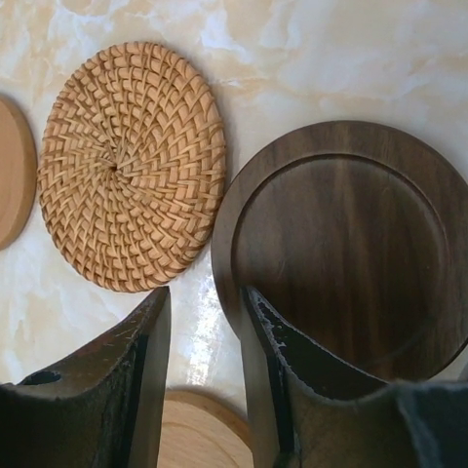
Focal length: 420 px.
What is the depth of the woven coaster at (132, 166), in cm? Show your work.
Real span ~ 10.5 cm
Edges: (112, 288), (152, 44)
Span in the image = sqrt((152 - 112)**2 + (288 - 44)**2) = 247 px
Distance from the camera = focal length * real span / span in the image = 420 * 10.5 / 247 = 17.9 cm
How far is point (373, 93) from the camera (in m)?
0.134
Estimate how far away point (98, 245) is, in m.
0.191
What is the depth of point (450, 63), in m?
0.122
